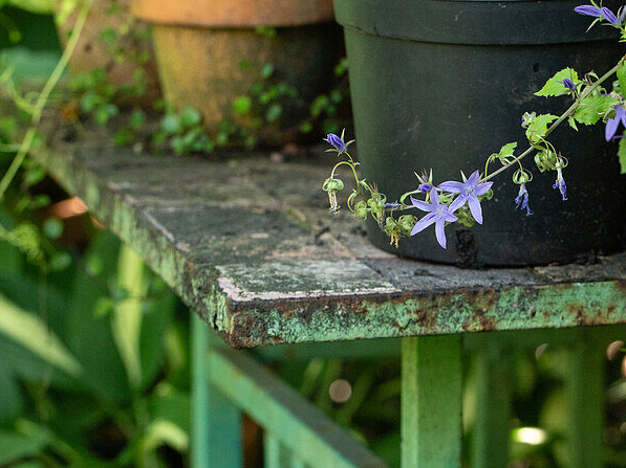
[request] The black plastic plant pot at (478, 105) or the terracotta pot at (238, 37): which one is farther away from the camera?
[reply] The terracotta pot.
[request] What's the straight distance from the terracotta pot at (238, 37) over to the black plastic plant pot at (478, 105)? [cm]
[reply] Approx. 39 centimetres.
